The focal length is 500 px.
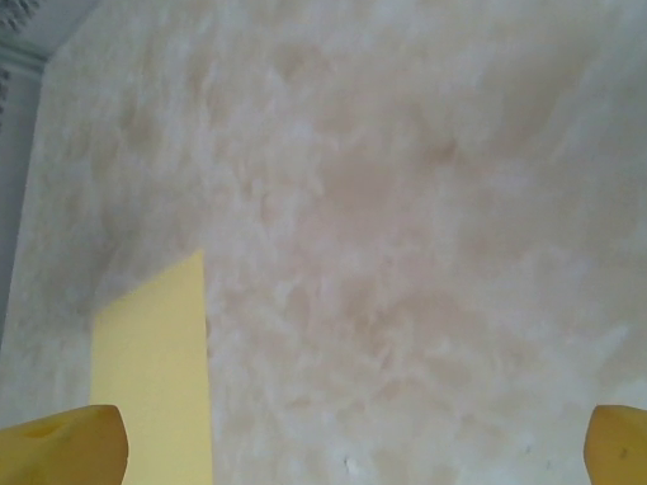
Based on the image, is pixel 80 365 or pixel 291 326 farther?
pixel 80 365

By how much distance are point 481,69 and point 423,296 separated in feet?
0.343

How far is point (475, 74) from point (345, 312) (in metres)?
0.129

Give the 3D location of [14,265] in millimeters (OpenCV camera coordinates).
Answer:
(-444, 34, 741)

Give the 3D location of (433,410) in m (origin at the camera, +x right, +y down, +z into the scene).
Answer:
(0.046, 0.071, 0.207)

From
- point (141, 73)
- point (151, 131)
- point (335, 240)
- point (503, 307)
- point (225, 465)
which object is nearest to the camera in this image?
point (503, 307)

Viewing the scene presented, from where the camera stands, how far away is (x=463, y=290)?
20.7 cm

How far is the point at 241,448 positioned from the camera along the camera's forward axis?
11.65 inches

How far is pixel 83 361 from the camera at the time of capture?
49.3 centimetres

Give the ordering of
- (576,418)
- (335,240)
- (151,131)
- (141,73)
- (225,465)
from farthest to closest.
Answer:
(141,73) → (151,131) → (225,465) → (335,240) → (576,418)

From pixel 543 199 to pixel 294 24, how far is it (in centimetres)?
21.6

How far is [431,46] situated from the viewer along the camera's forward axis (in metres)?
0.241

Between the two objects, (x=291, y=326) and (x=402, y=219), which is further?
(x=291, y=326)

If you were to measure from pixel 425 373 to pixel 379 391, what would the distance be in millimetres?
27

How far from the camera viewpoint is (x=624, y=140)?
169 millimetres

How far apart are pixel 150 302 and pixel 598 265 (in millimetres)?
340

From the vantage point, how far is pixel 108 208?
511mm

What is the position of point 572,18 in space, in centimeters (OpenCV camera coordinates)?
(9.9, -8.9, 19.1)

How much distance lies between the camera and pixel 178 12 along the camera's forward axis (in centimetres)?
47.0

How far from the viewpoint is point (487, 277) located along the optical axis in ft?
0.654

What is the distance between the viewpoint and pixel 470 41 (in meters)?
0.225

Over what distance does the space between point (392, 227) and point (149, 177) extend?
289 millimetres

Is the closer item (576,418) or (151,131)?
(576,418)
